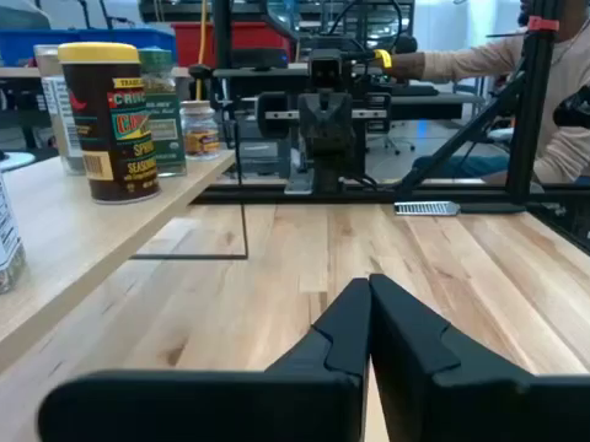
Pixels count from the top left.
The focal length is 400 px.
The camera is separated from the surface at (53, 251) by 23.6 centimetres.
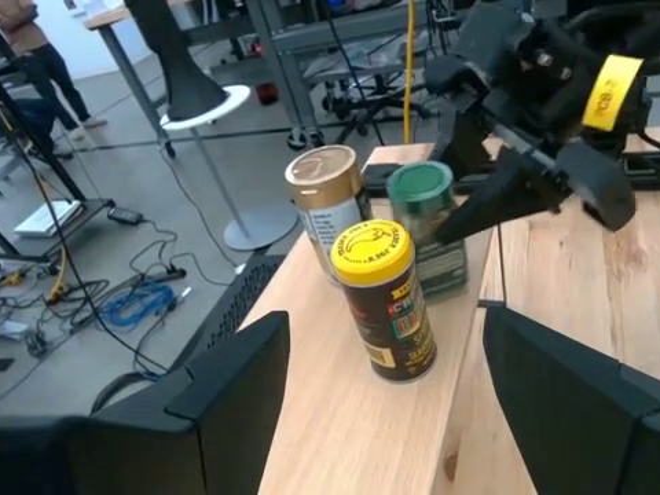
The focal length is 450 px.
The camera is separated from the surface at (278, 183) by 260.6 centimetres.
